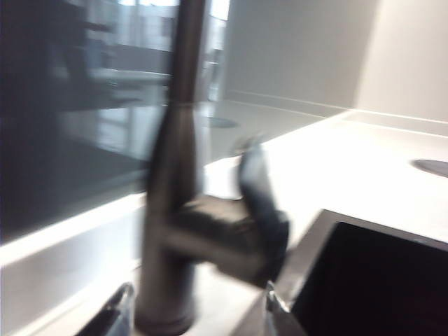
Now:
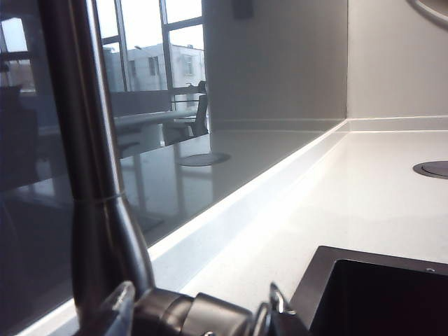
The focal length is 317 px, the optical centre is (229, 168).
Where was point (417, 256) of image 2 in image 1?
[410, 230]
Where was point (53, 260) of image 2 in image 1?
[100, 164]
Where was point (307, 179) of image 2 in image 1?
[311, 155]
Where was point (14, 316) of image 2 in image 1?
[63, 205]
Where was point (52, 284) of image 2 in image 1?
[96, 186]
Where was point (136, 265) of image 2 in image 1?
[196, 169]
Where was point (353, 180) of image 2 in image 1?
[354, 163]
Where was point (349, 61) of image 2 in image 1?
[368, 51]
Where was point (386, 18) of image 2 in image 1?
[412, 15]
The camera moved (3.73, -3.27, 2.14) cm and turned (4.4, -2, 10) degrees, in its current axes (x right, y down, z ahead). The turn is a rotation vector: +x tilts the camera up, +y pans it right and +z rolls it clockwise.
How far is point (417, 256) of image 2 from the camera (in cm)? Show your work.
Match in image 1: (410, 230)
Lens distortion: small
Without the rotation = (410, 230) rotated by (-4.4, 2, -10) degrees = (438, 222)
Parallax in y = 222 - 256 = -34 px
Pixels from centre = 222 - 168 = 54 px
Depth = (focal length × move down - pixels from centre × move ahead) / parallax = (317 × (-3.27) - 54 × 2.14) / (-34) = (-1036.59 - 115.56) / (-34) = -1152.15 / (-34) = 33.9 cm
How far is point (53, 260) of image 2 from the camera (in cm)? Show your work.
Match in image 1: (100, 164)
Lens distortion: small
Without the rotation = (100, 164) rotated by (-4.4, 2, -10) degrees = (115, 209)
Parallax in x = 115 - 53 = 62 px
Pixels from centre = 115 - 229 = -114 px
Depth = (focal length × move right - pixels from centre × move ahead) / parallax = (317 × 3.73 - (-114) × 2.14) / 62 = (1182.41 - (-243.96)) / 62 = 1426.37 / 62 = 23.0 cm
